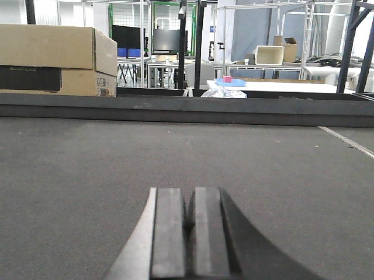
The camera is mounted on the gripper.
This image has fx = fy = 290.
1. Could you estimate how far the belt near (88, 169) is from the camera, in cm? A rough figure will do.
Looks like 57 centimetres.
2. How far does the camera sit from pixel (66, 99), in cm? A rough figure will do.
It's roughly 92 centimetres from the lens.
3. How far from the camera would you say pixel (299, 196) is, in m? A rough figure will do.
Roughly 0.50 metres.
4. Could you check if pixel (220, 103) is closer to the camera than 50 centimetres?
no
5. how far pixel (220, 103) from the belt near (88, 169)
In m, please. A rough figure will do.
That's roughly 0.48 metres.
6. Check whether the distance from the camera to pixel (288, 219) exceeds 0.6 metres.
no
